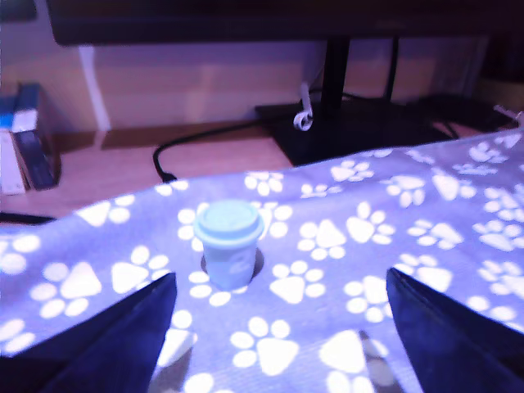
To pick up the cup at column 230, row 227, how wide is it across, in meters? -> 0.031 m
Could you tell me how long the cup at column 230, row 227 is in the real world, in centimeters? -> 4.7 cm
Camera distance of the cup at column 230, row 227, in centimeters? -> 18.0 cm
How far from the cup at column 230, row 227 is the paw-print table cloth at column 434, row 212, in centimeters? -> 16.2 cm
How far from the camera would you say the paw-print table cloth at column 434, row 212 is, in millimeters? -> 265 mm
